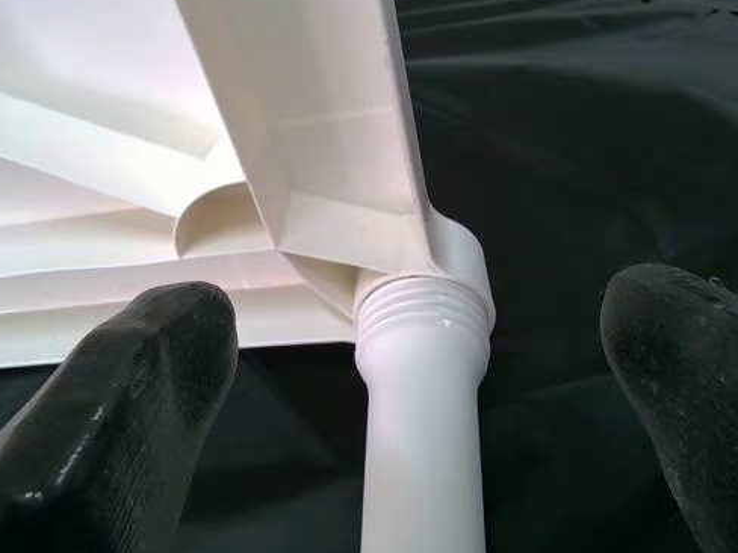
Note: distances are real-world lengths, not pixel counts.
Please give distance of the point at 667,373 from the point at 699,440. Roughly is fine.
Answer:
1cm
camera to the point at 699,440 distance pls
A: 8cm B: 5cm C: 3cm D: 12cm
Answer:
A
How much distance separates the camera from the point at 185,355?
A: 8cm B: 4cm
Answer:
A
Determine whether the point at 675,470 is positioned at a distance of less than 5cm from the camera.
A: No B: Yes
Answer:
A
